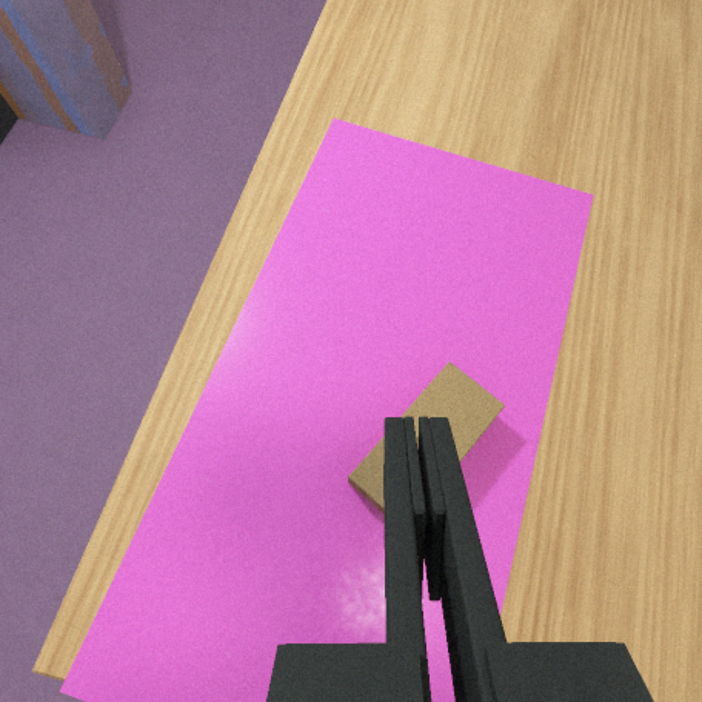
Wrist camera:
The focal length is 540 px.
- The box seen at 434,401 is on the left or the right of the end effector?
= right
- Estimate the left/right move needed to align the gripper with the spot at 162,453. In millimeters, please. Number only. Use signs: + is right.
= -171
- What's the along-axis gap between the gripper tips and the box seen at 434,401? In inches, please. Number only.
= 10.6
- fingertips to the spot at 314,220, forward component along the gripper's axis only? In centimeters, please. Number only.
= 40.7
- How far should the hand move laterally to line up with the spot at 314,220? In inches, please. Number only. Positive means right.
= -2.5
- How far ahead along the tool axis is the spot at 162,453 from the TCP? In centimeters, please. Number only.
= 26.0
